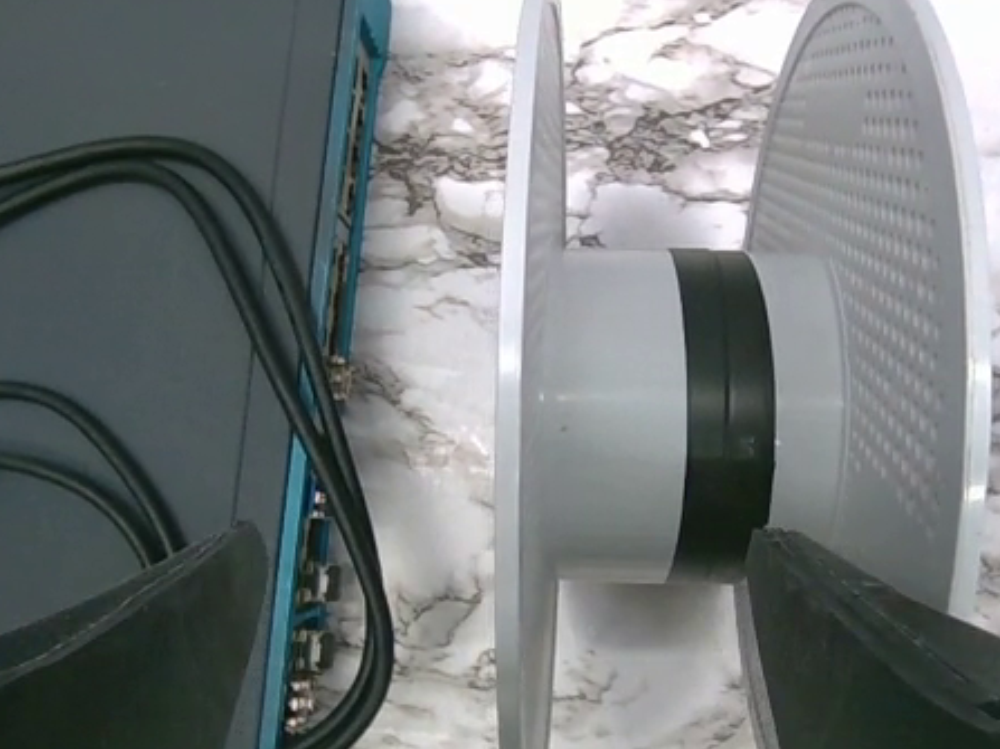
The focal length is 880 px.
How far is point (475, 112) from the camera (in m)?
0.329
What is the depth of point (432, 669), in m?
0.312
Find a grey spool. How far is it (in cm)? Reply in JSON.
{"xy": [694, 399], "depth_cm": 17.8}
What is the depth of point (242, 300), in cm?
27.3
